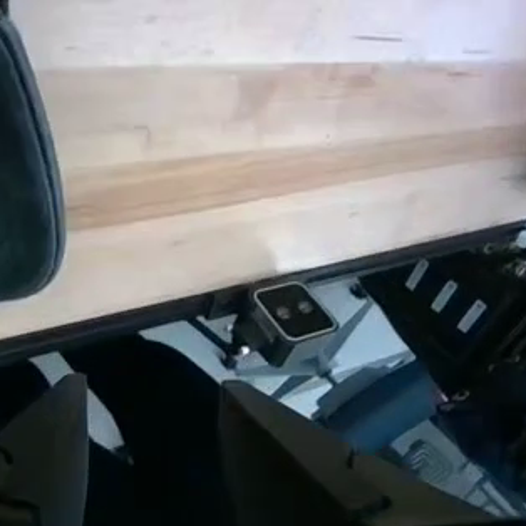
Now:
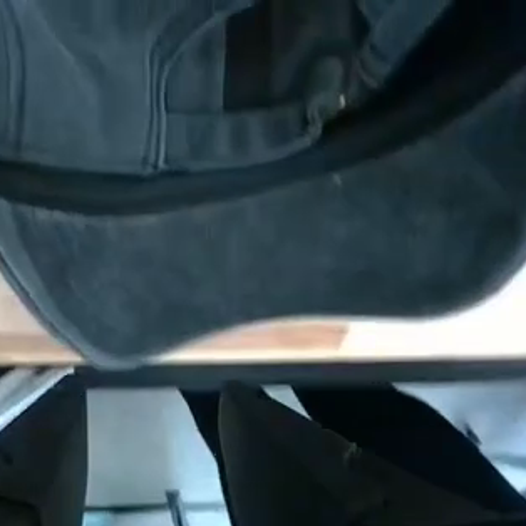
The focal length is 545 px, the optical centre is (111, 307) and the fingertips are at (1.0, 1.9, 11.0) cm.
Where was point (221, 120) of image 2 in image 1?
out of view
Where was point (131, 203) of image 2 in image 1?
out of view
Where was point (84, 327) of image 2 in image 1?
out of view
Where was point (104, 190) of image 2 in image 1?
out of view
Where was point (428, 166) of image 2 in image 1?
out of view
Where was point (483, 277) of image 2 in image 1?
[48, 256]
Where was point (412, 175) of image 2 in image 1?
out of view
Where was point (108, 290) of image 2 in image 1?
out of view
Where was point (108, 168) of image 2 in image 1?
out of view
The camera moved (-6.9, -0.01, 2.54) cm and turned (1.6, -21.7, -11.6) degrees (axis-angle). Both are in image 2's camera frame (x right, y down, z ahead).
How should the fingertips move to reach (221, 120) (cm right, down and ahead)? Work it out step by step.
Same point in image 1: out of view, so can't triangulate
Depth ≈ 18.1 cm
Right of the camera = (x - centre x) * depth / focal length = (221 - 111) * 18.1 / 545 = 3.7 cm
Down from the camera = (y - centre y) * depth / focal length = (120 - 307) * 18.1 / 545 = -6.2 cm
From the fingertips = (right, down, depth) - fingertips = (3.7, -6.2, 18.1) - (1.0, 1.9, 11.0) = (2.7, -8.1, 7.1) cm
Is that point where the fingertips would close? no
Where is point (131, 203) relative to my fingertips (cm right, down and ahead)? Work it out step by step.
Same point in image 1: out of view, so can't triangulate
Depth ≈ 18.5 cm
Right of the camera = (x - centre x) * depth / focal length = (131 - 111) * 18.5 / 545 = 0.7 cm
Down from the camera = (y - centre y) * depth / focal length = (203 - 307) * 18.5 / 545 = -3.5 cm
From the fingertips = (right, down, depth) - fingertips = (0.7, -3.5, 18.5) - (1.0, 1.9, 11.0) = (-0.3, -5.4, 7.5) cm
Is that point where the fingertips would close? no
